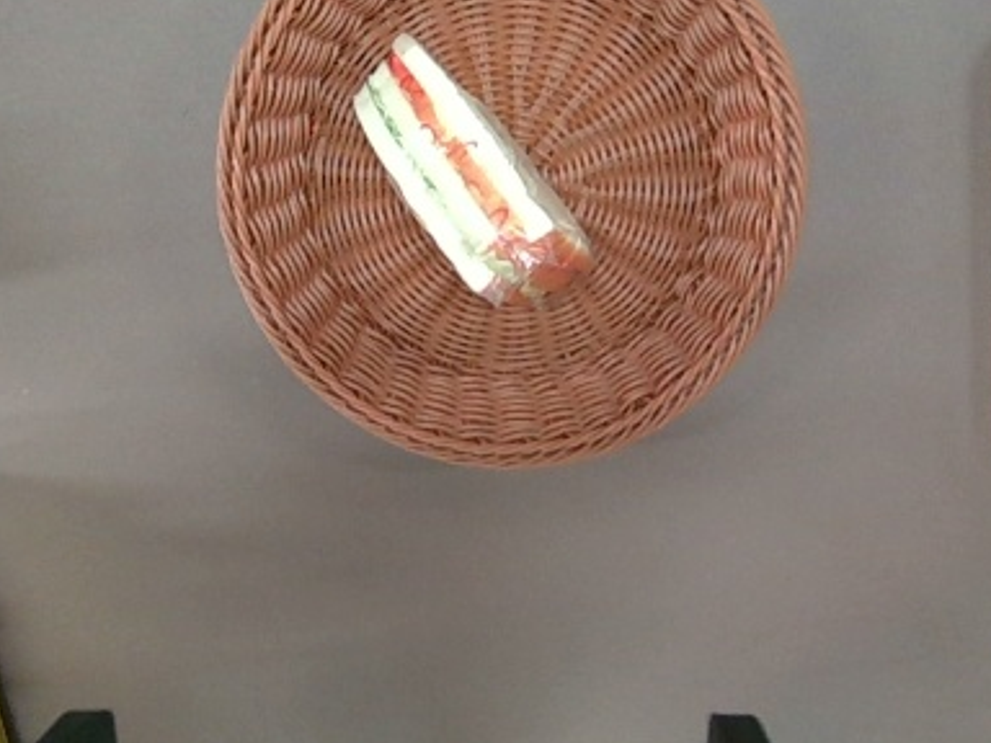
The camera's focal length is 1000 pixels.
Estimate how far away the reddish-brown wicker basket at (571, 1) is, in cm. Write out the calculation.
Physical size ≈ 28.9 cm
Opposite edges: (220, 166), (803, 166)
Apparent size = 803 - 220 = 583 px
Depth = focal length * physical size / apparent size = 1000 * 28.9 / 583 = 49.6 cm
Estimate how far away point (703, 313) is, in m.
0.538
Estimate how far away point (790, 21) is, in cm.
52.5
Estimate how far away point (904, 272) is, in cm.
56.3
